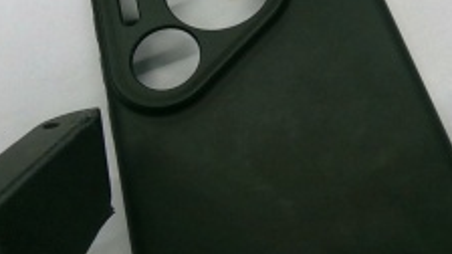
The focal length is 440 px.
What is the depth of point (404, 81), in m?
0.115
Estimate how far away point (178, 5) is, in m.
0.134
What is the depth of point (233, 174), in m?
0.108
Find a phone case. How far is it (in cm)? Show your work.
Pixel: (297, 156)
Opposite edges: (118, 156), (433, 105)
Span in the image = √((433 − 118)² + (156 − 105)²) = 319 px
True span ≈ 8.1 cm
Depth = focal length × true span / span in the image = 440 × 8.1 / 319 = 11.2 cm
